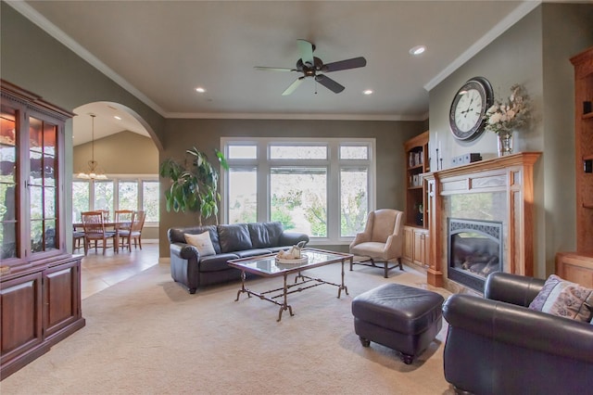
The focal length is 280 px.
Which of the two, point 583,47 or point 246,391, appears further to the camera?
point 583,47

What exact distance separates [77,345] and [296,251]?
7.80ft

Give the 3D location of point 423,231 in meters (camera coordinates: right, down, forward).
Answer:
(2.20, 0.58, 4.89)

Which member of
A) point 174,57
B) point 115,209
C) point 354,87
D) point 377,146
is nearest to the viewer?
point 174,57

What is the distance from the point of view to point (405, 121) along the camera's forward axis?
621cm

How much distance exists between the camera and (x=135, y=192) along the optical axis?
9.09 m

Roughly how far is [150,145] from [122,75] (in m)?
5.37

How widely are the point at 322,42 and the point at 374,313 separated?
9.64 feet

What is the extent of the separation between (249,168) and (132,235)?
4.16 m

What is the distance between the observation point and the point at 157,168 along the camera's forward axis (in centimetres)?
914

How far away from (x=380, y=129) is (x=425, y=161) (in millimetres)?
1361

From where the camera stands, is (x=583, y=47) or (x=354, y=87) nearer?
(x=583, y=47)

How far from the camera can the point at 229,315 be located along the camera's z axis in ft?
10.3

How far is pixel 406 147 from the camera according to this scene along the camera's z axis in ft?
20.0

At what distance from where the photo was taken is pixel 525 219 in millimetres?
2768

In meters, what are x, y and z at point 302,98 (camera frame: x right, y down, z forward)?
(0.11, -1.80, 5.16)

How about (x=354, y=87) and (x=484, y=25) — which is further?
(x=354, y=87)

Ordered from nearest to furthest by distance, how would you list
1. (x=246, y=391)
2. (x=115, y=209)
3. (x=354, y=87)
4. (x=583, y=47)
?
(x=246, y=391), (x=583, y=47), (x=354, y=87), (x=115, y=209)

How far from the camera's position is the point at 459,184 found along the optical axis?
3699mm

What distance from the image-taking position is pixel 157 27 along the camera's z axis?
2979mm

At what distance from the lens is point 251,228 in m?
5.25

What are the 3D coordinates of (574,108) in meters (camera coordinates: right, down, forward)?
(2.67, -0.85, 2.72)

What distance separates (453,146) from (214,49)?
11.4ft
